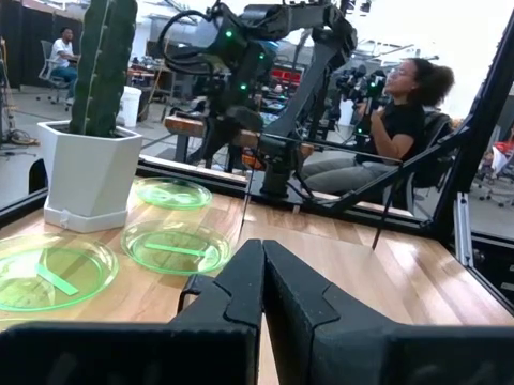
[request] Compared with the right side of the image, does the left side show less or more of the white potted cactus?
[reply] more
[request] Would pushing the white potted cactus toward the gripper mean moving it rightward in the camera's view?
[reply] yes
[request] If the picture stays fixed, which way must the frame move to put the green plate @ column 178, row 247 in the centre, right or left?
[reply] left
